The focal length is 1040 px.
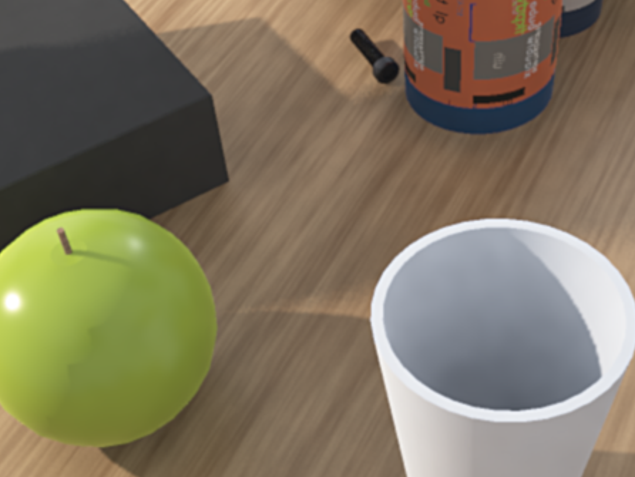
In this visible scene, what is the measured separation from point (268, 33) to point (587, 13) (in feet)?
0.516

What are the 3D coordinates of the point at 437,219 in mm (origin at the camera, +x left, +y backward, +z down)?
(-50, -434, -8)

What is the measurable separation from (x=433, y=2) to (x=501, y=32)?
0.100 ft

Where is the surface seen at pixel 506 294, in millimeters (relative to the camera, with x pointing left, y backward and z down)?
(-55, -307, 16)

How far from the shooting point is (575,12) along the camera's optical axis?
50.3cm

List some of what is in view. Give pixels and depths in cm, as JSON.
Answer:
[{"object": "box", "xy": [59, 104], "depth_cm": 42.9}, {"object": "bolt", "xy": [375, 57], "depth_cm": 49.9}, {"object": "cup", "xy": [500, 352], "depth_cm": 32.3}]

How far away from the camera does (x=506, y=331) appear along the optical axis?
0.317 m

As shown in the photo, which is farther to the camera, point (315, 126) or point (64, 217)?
point (315, 126)

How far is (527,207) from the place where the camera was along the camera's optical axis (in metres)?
0.435

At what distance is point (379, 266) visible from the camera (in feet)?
1.374

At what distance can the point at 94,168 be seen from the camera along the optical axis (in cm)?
41.5

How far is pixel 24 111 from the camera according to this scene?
1.403 feet

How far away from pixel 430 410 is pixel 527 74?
0.761 feet

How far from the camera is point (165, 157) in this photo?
0.432 meters

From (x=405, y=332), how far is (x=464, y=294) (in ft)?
0.075

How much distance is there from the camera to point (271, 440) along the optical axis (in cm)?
36.6
